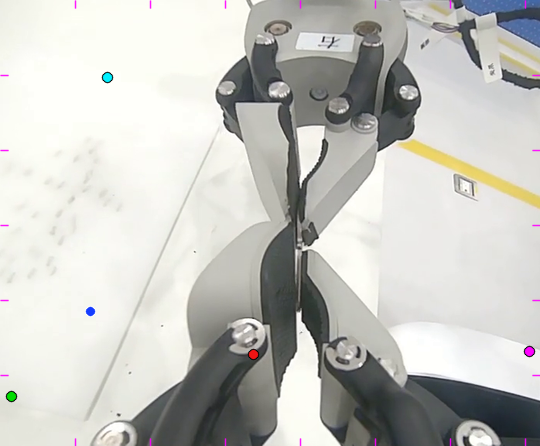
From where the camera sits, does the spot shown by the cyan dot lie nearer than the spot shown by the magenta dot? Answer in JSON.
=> {"answer": true}
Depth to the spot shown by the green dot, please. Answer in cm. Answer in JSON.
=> {"answer_cm": 21.2}
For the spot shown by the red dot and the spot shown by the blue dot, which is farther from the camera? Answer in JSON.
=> {"answer": "spot shown by the blue dot"}
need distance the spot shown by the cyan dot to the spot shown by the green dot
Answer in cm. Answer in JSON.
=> {"answer_cm": 30.5}
